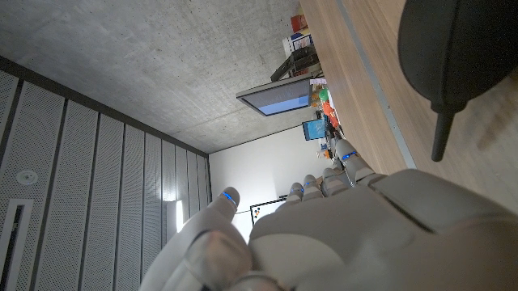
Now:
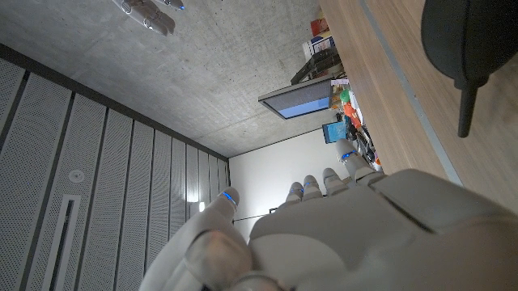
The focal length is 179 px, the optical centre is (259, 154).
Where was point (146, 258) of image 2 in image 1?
[115, 263]
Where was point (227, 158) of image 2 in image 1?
[206, 154]
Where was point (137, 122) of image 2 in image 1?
[103, 115]
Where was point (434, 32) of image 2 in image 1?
[412, 47]
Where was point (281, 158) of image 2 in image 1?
[262, 154]
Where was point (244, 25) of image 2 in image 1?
[221, 15]
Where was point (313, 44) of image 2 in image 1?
[293, 40]
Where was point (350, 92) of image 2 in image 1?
[328, 92]
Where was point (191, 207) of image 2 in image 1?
[167, 206]
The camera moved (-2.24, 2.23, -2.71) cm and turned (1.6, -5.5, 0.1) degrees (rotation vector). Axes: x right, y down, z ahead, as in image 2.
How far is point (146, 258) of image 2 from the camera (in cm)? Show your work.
In image 1: (115, 263)
Lens distortion: small, but non-square pixels can throw off triangulation
Estimated depth ≈ 134.2 cm
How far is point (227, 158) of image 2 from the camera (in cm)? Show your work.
In image 1: (206, 154)
Lens distortion: small
Without the rotation = (206, 154) rotated by (-1.6, 5.5, -0.1) degrees = (224, 159)
Shift in x = 224 − 227 = -3 px, too small to triangulate
Estimated depth ≈ 278.9 cm
